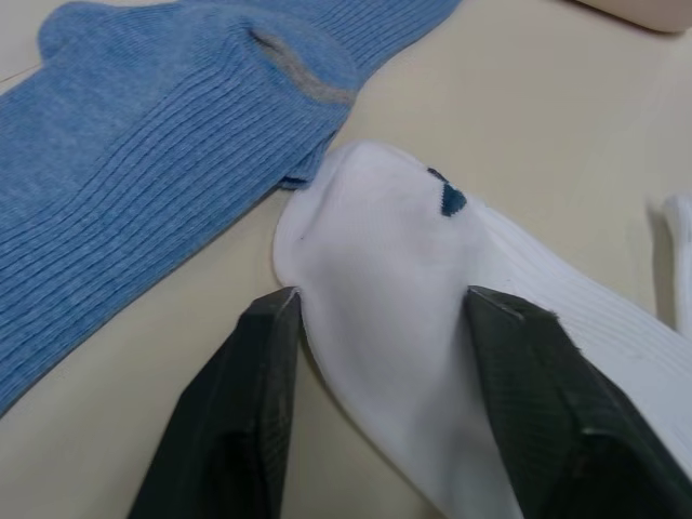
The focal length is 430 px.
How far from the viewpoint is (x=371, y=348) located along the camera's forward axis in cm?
9.1

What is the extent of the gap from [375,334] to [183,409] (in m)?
0.043

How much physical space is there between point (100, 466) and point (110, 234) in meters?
0.049

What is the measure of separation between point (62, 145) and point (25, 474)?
0.075 m

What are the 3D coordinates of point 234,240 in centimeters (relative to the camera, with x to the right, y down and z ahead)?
(-2.9, -0.5, 11.1)

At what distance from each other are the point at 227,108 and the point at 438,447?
99 millimetres

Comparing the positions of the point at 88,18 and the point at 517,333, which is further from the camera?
the point at 88,18

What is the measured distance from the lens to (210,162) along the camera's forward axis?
11.0 cm

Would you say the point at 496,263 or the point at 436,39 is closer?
the point at 496,263

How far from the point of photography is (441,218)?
0.104 m

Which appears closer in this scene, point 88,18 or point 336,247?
point 336,247

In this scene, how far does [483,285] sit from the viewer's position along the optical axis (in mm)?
101

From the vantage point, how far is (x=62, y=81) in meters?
0.117

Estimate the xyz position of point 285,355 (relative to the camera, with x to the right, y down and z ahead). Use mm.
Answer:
(-11, 18, 79)

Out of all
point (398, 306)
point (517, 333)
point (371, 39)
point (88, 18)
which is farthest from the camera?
point (371, 39)

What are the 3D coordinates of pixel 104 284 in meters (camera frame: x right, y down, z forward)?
(-0.053, 0.006, 0.094)

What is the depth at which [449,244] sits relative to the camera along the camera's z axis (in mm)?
102

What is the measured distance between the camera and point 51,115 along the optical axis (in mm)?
111

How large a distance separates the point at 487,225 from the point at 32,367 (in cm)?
10.9

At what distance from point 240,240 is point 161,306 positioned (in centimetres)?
2.5

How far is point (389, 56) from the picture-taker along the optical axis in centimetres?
16.6

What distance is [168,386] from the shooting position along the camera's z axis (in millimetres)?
89

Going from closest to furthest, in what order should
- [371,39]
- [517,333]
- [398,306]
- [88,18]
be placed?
[517,333] → [398,306] → [88,18] → [371,39]
